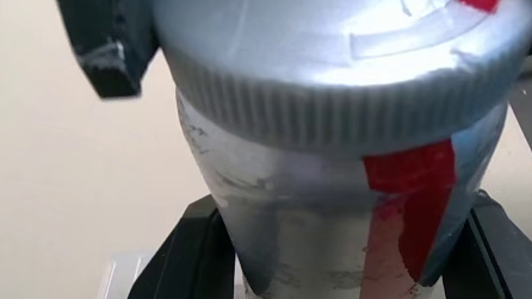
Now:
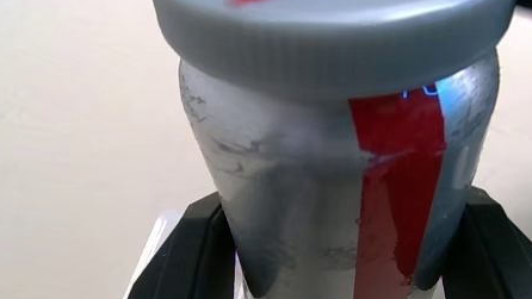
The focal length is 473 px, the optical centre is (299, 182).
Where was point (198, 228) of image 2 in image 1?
on the gripper
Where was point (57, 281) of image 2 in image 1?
out of view
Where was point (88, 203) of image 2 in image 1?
[35, 256]
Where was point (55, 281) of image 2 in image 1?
out of view
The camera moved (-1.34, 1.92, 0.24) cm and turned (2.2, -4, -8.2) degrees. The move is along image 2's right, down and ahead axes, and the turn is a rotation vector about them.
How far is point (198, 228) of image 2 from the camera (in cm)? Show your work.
In image 1: it moves with the camera, so can't triangulate
Estimated depth ≈ 11.0 cm
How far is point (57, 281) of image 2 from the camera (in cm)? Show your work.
In image 1: out of view, so can't triangulate
Estimated depth ≈ 22.7 cm
